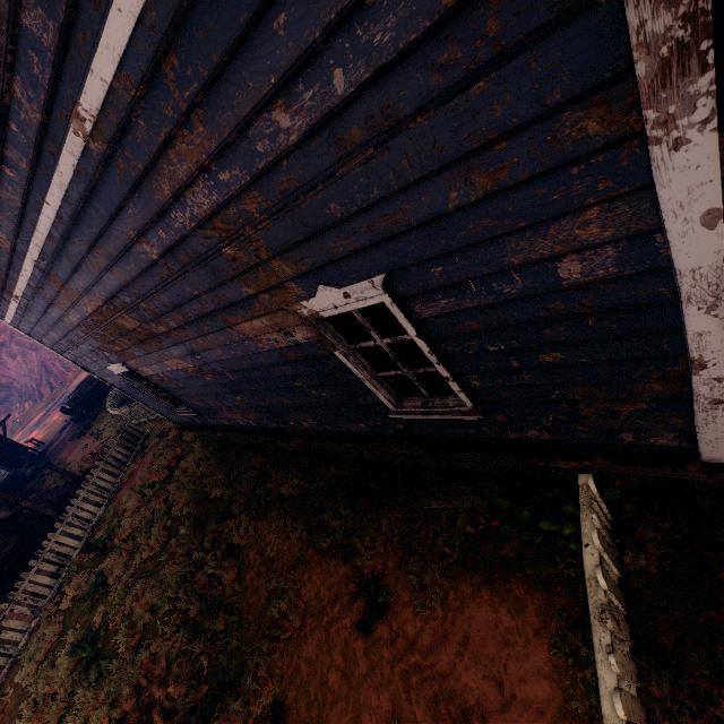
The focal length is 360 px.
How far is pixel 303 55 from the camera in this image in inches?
58.3

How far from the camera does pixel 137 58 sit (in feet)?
5.76

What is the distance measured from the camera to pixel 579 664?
313cm

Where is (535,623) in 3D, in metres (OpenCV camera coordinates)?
(1.68, 2.53, 3.50)

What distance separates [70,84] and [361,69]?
1769mm

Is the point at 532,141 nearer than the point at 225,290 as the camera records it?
Yes

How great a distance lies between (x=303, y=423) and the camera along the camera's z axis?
17.8 ft

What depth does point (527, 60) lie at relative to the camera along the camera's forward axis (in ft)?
4.08

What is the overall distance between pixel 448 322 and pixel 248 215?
1503 mm

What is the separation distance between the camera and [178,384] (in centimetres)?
620

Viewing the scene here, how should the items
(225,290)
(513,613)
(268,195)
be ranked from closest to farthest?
(268,195), (225,290), (513,613)

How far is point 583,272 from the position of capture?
1.80 metres

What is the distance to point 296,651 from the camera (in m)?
5.09

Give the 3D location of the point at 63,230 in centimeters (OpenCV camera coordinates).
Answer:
(-277, -122, 336)

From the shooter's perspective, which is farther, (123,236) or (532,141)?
(123,236)

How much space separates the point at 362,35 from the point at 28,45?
192 centimetres

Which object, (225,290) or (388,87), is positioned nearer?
(388,87)

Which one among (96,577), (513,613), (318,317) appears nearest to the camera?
(318,317)

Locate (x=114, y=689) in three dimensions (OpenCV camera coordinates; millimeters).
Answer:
(-4190, 5552, 6137)

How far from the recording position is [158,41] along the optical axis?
1648 mm

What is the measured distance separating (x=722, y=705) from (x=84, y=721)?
9048 mm

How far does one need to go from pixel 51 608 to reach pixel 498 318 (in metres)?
13.5

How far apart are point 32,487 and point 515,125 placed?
26.8 m
